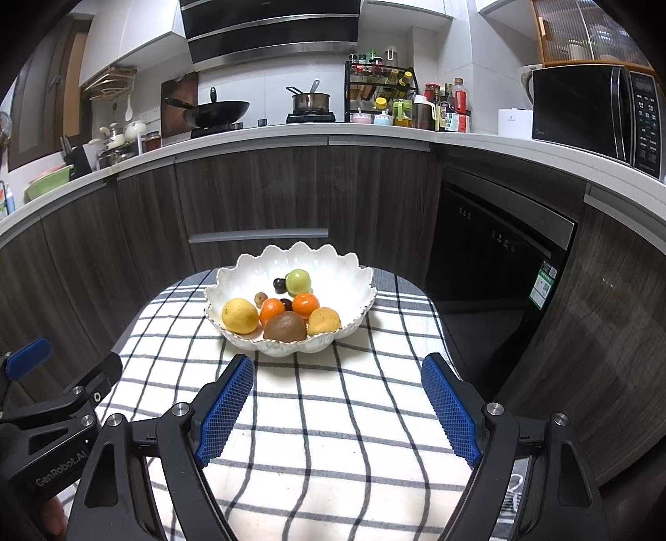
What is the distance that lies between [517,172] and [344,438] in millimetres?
565

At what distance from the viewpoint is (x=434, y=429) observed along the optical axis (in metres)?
0.26

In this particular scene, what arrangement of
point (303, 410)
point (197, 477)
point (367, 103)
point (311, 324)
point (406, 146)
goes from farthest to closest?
point (367, 103), point (406, 146), point (311, 324), point (303, 410), point (197, 477)

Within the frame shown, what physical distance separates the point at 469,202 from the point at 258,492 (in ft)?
2.54

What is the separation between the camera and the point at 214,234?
0.93 m

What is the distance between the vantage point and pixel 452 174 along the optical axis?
2.324ft

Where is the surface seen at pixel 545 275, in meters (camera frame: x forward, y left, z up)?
(0.350, -0.378, 0.021)

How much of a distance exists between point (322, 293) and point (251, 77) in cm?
134.6

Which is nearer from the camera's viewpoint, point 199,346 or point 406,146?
point 199,346

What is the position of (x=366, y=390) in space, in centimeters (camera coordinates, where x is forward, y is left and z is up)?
(31.6, -3.9, -13.5)

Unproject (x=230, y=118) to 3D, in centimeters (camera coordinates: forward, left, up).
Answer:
(89.5, 47.1, 74.8)

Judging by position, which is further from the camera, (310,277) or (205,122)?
(205,122)

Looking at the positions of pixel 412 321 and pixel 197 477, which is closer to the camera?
pixel 197 477

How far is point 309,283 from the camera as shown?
469mm

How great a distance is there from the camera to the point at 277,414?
11.15 inches

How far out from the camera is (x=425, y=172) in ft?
2.68

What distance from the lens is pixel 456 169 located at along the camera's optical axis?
26.75 inches

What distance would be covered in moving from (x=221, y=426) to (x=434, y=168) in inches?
37.68

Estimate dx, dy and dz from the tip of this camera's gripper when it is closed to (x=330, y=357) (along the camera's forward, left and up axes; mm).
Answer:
(238, 10, -67)

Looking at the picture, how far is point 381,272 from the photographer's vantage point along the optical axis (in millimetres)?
575

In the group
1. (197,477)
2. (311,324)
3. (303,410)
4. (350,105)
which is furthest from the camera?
(350,105)

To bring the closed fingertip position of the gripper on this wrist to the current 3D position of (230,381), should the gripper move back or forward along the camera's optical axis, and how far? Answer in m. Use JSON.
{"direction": "back", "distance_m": 0.039}

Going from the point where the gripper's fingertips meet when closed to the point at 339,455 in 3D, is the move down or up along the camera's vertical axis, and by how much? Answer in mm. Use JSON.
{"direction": "down", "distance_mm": 148}

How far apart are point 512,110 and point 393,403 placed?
96.7cm

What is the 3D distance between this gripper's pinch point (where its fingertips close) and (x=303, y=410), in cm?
20.3

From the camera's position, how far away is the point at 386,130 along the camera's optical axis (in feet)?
2.37

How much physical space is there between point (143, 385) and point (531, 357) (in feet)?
2.25
